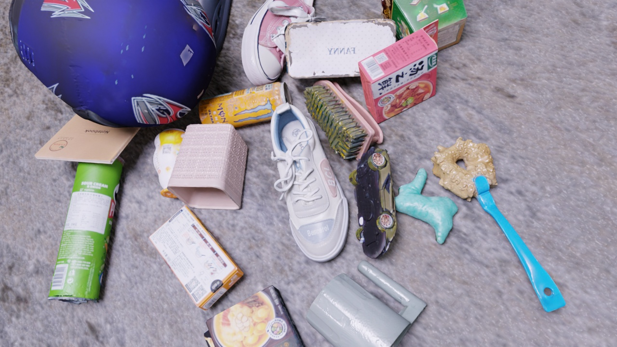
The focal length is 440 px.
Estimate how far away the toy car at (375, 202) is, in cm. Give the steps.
Edge pixels: (367, 150), (379, 256)
Real span ~ 14.8 cm
Span in the image = sqrt((379 - 367)**2 + (256 - 150)**2) = 107 px
Depth = focal length * real span / span in the image = 440 * 14.8 / 107 = 60.9 cm
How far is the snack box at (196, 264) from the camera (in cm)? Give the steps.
Edge pixels: (164, 222), (224, 293)
Real span ~ 13.6 cm
Span in the image = sqrt((224 - 164)**2 + (293 - 222)**2) = 93 px
Depth = focal length * real span / span in the image = 440 * 13.6 / 93 = 64.3 cm
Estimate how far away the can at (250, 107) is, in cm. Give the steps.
Edge pixels: (199, 117), (290, 96)
Real span ~ 15.3 cm
Span in the image = sqrt((290 - 199)**2 + (117 - 96)**2) = 93 px
Depth = focal length * real span / span in the image = 440 * 15.3 / 93 = 72.4 cm
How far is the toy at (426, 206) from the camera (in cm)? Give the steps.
Edge pixels: (400, 186), (446, 237)
Real span ~ 9.6 cm
Span in the image = sqrt((446 - 400)**2 + (237 - 186)**2) = 69 px
Depth = focal length * real span / span in the image = 440 * 9.6 / 69 = 61.2 cm
